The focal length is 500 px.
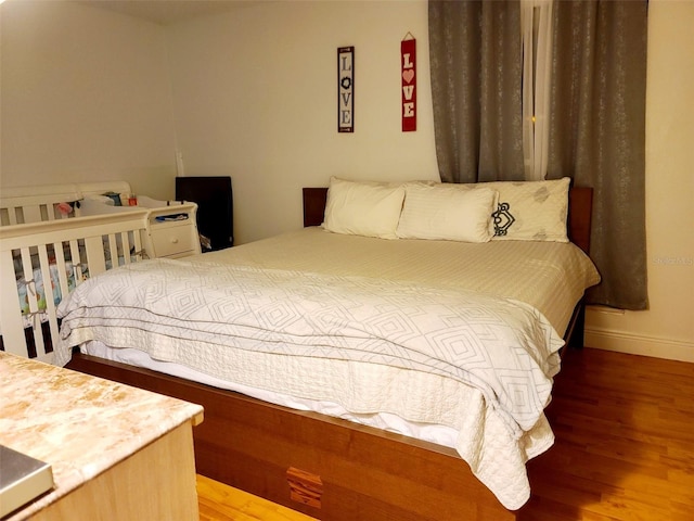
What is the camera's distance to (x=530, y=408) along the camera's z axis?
1241mm

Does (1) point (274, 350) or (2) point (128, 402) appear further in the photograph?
(1) point (274, 350)

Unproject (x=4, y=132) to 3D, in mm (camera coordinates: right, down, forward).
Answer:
(-2081, -775, 3018)

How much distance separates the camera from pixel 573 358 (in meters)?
2.79

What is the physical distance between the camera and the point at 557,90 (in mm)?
2688

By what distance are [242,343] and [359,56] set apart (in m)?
2.37

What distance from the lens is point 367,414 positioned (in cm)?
144

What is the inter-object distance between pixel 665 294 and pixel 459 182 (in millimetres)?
1292

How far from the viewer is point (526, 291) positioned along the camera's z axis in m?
1.67

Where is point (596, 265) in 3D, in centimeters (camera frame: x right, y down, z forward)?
(141, 3, 280)

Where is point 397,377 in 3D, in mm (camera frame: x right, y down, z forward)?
(141, 325, 1385)

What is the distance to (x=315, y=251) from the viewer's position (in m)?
2.48

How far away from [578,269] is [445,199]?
0.77 metres

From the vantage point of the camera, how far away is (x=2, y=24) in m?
2.95

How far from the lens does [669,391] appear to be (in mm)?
2396

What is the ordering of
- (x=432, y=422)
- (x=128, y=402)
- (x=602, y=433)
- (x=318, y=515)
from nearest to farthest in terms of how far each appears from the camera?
(x=128, y=402) < (x=432, y=422) < (x=318, y=515) < (x=602, y=433)

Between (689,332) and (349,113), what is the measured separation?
7.92 feet

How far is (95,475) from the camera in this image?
59cm

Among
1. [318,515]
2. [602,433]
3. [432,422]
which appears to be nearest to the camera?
[432,422]

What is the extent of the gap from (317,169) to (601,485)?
8.55 ft

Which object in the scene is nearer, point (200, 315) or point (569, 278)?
point (200, 315)

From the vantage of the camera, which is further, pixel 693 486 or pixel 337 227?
pixel 337 227

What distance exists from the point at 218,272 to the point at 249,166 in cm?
213
